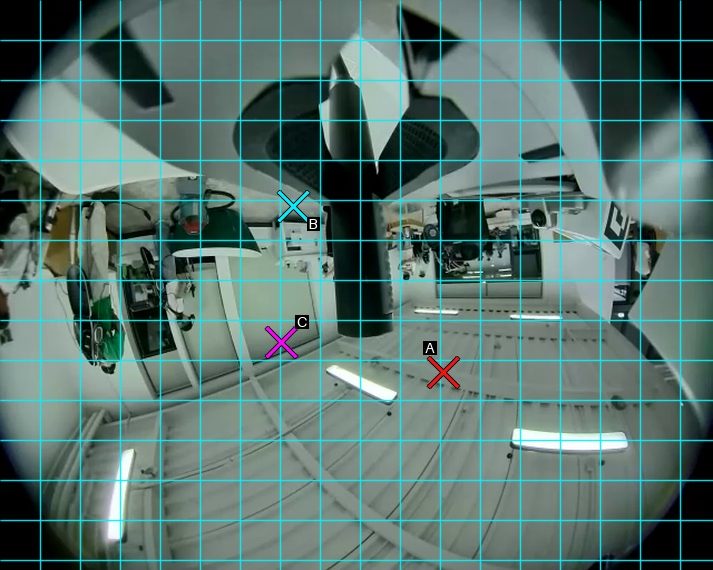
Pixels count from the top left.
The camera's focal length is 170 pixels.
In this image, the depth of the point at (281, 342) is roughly 3.20 meters.
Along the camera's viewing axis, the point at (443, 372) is 2.08 meters out.
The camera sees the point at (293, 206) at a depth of 2.41 meters.
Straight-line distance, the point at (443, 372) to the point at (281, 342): 3.00 meters.
